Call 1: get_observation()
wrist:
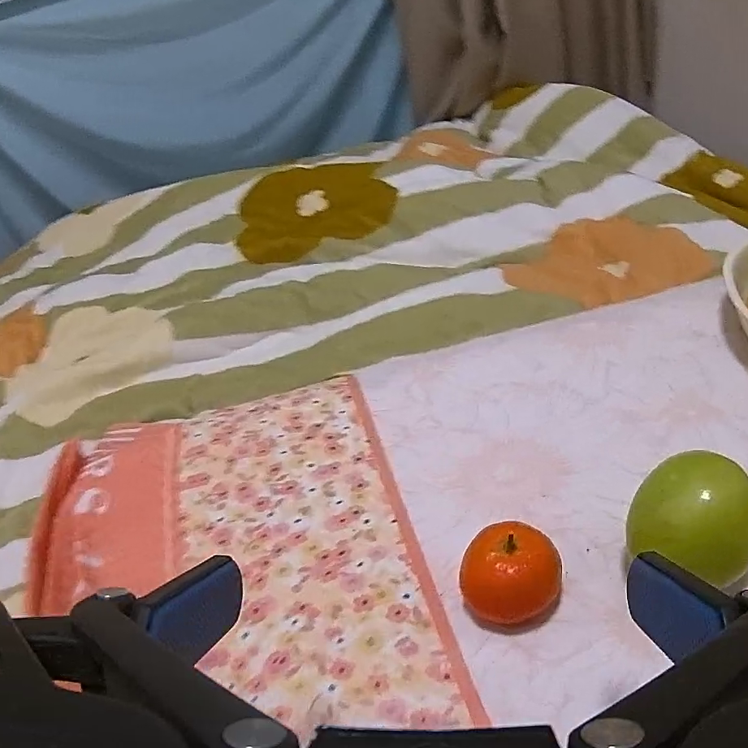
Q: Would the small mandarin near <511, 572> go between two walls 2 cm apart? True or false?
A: false
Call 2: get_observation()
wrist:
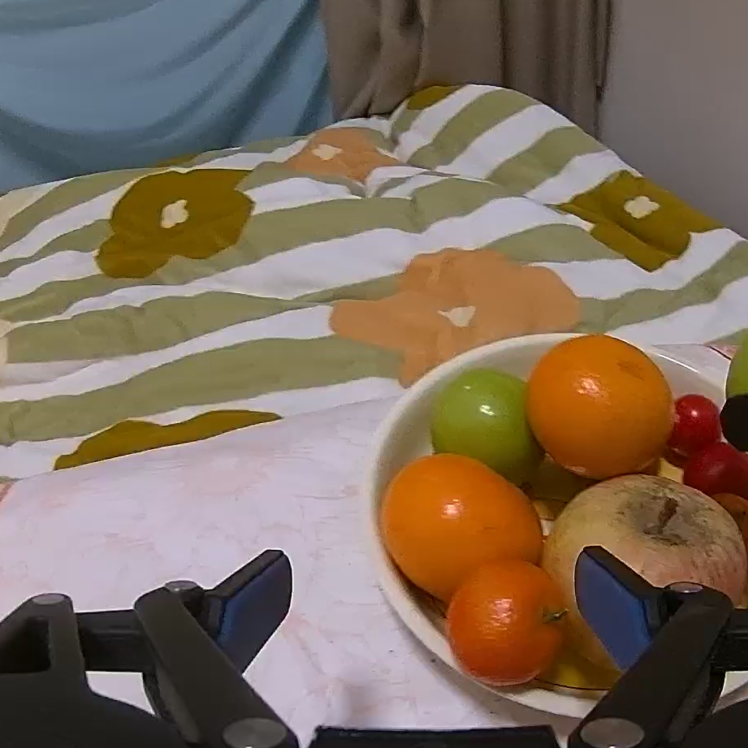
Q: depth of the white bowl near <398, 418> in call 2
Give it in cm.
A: 27.1
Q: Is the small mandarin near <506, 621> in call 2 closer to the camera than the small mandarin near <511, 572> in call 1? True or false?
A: true
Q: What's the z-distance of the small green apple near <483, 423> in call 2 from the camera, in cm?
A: 24.8
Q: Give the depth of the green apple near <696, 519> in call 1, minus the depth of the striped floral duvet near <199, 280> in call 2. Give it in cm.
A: -52.9
